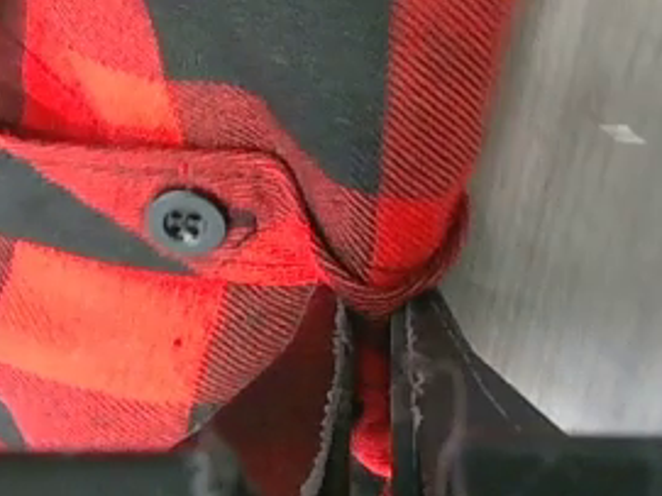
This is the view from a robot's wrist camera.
Prompt: How much distance separates the camera from pixel <633, 64>?
Response: 4.6 inches

Prompt: Which is farther from the spot the photo was taken from, pixel <120, 428> or pixel <348, 282>?
Response: pixel <120, 428>

Prompt: What distance separates pixel <384, 335> from the camera?
Response: 4.6 inches

Prompt: Could you estimate how far pixel <306, 145> is from the camera?
Response: 5.1 inches

Prompt: camera to pixel <404, 230> distance pls
Response: 5.1 inches

